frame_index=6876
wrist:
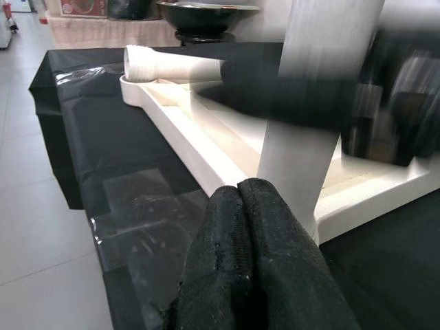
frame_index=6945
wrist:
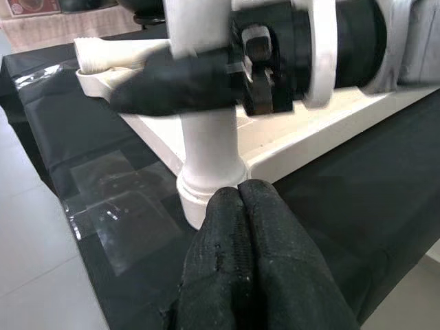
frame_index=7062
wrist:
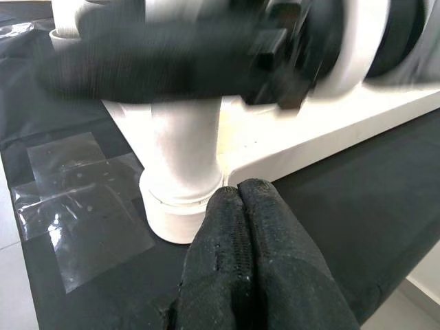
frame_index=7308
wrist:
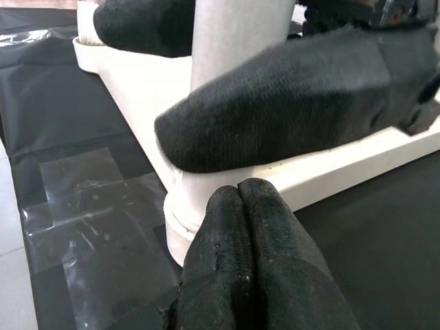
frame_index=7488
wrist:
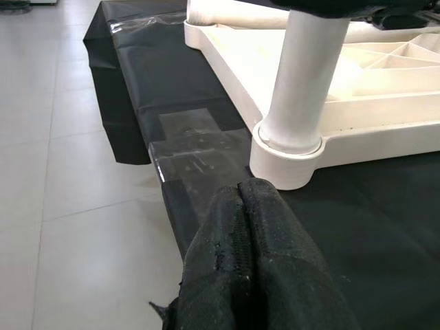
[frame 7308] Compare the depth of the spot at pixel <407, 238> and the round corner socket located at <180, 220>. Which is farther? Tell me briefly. That's the spot at pixel <407, 238>.
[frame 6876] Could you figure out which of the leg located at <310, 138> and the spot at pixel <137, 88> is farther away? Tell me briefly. The spot at pixel <137, 88>.
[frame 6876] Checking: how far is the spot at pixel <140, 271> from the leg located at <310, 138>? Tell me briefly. About 12.6 centimeters, straight-line.
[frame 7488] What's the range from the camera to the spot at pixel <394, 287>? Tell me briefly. 15.7 centimeters from the camera.
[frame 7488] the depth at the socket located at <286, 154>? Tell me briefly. 18.4 centimeters from the camera.
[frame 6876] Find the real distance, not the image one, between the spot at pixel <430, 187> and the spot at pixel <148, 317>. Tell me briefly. ~26.4 centimeters
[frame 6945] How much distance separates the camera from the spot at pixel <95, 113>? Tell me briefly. It's about 34.9 centimeters away.
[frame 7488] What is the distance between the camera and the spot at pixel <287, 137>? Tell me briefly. Roughly 18.2 centimeters from the viewpoint.
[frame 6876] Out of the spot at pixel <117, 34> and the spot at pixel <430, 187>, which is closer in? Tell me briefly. The spot at pixel <430, 187> is nearer.
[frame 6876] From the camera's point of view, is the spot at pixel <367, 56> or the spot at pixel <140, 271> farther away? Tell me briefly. My answer is the spot at pixel <140, 271>.
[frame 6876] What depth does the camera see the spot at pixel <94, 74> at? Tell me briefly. Around 45.9 centimeters.
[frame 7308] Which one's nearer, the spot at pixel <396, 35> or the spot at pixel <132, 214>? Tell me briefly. The spot at pixel <396, 35> sits closer.
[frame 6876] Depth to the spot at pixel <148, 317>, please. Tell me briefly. Estimated at 14.7 centimeters.
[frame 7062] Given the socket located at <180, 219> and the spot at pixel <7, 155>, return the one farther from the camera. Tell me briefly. The spot at pixel <7, 155> is further away.
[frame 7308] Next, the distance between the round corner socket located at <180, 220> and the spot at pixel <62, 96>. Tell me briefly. I'd say 23.1 centimeters.
